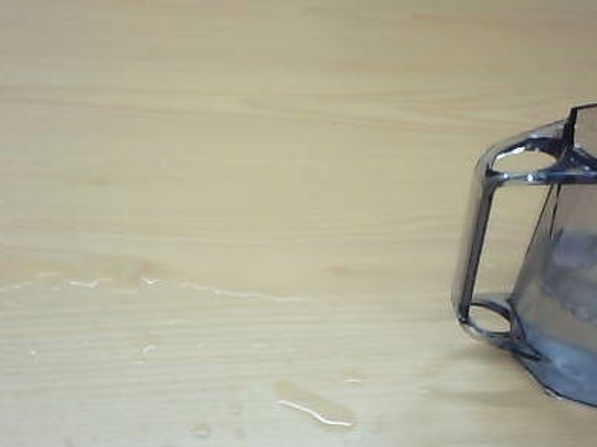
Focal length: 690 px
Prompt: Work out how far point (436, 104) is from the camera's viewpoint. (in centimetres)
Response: ~53.0 centimetres

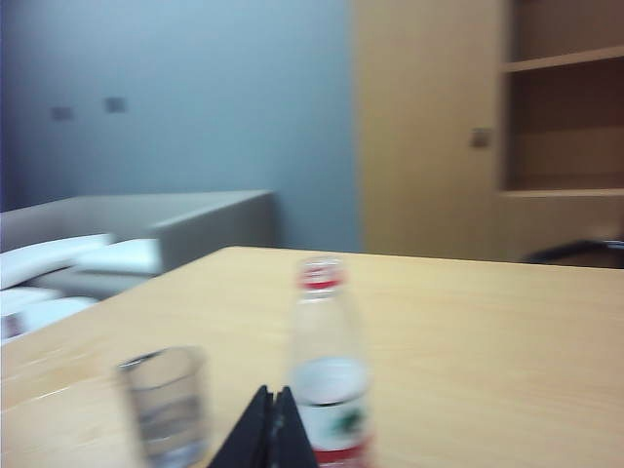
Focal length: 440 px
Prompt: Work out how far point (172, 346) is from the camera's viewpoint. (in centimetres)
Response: ~73.1 centimetres

